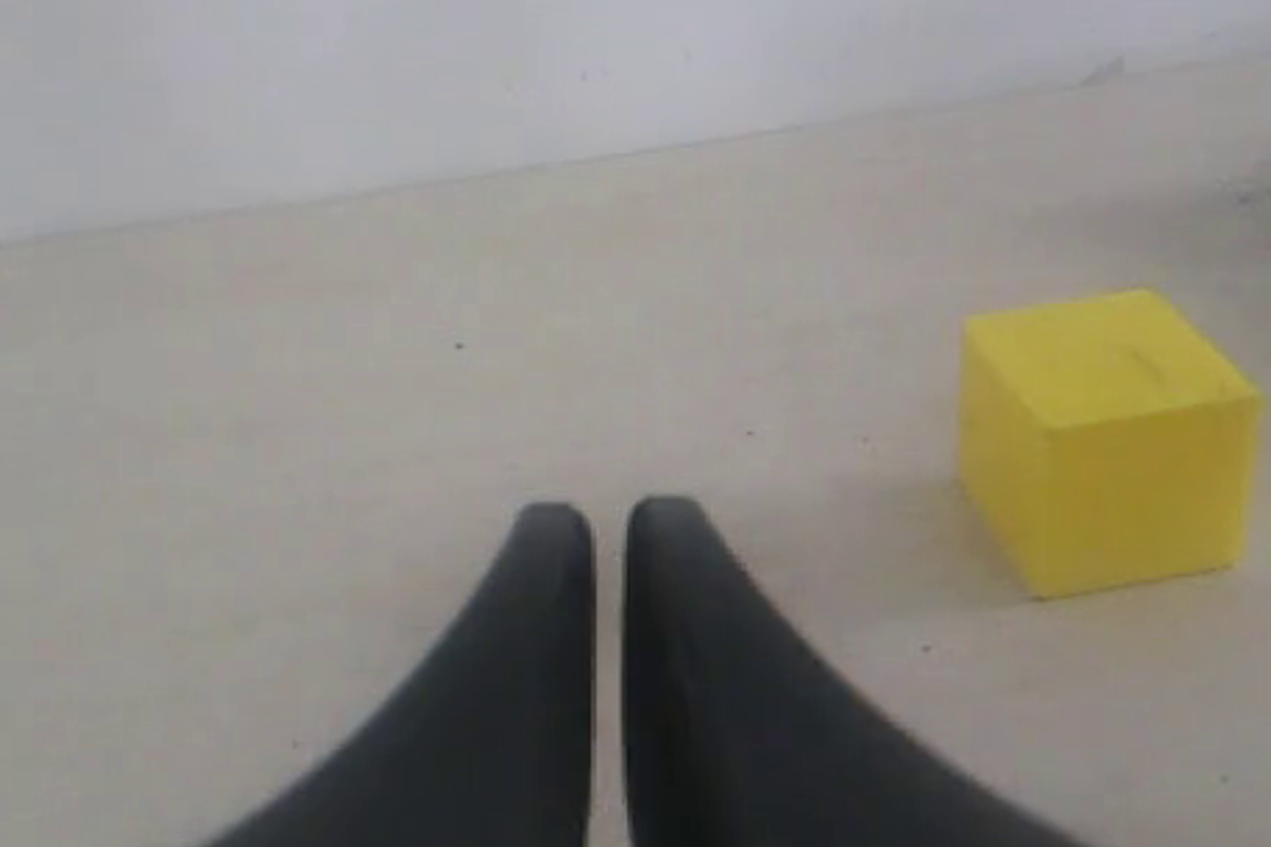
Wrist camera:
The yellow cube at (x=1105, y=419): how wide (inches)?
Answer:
3.5
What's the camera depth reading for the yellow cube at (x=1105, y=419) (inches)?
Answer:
14.3
